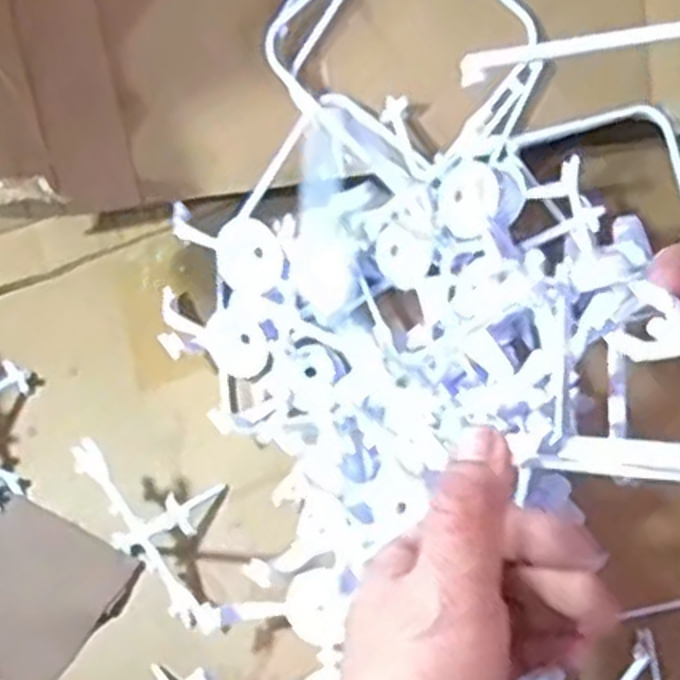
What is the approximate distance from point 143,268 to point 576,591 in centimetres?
40.1

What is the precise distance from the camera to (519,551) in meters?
0.308

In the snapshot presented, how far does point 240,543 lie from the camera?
1.788ft

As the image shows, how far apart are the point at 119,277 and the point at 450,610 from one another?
0.421m

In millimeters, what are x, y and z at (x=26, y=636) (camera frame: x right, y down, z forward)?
(-178, 170, 534)

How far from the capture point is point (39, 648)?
1.740ft

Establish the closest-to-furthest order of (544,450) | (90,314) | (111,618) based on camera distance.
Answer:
(544,450) → (111,618) → (90,314)

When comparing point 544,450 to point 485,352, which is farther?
point 485,352

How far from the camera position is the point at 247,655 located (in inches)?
20.33

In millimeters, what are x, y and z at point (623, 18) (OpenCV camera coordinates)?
(174, -193, 578)

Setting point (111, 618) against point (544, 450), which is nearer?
point (544, 450)

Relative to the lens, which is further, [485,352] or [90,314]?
[90,314]

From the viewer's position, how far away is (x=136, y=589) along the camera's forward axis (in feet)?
1.775

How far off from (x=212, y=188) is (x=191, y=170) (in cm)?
1.5

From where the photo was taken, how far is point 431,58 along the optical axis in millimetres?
587

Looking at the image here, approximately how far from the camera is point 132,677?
519 millimetres

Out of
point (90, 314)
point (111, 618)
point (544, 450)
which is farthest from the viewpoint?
point (90, 314)

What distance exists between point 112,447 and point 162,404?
0.039 meters

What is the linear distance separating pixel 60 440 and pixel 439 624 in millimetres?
387

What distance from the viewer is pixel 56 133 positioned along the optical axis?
1.859 ft

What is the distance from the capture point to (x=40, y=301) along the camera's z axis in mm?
623

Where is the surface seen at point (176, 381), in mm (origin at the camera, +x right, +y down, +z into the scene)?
(-99, 28, 591)

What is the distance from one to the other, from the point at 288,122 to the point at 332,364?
147mm
